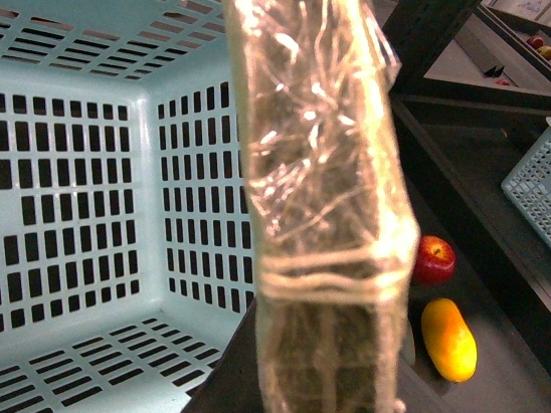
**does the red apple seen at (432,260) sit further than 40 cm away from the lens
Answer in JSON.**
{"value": true}

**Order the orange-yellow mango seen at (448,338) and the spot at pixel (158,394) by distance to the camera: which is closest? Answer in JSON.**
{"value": "spot at pixel (158,394)"}

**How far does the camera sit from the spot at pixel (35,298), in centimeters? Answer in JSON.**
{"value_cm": 28.6}

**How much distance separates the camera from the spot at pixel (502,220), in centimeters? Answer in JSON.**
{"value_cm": 95.8}

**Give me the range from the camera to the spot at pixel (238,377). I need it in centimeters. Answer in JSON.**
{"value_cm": 6.3}

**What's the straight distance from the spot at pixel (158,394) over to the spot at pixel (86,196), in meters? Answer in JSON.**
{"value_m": 0.164}

